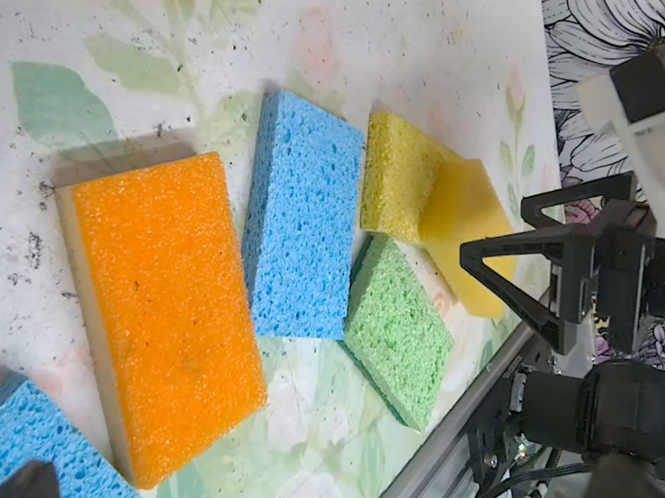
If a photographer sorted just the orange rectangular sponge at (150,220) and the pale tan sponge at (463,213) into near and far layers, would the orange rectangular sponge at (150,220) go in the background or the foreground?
the foreground
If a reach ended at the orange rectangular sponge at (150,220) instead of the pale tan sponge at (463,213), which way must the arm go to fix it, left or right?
right
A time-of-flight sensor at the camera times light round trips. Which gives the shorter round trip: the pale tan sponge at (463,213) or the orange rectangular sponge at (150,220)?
the orange rectangular sponge
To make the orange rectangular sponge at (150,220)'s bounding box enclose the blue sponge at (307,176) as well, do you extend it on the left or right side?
right
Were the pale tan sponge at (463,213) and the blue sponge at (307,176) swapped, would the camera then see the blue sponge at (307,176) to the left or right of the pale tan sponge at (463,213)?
right
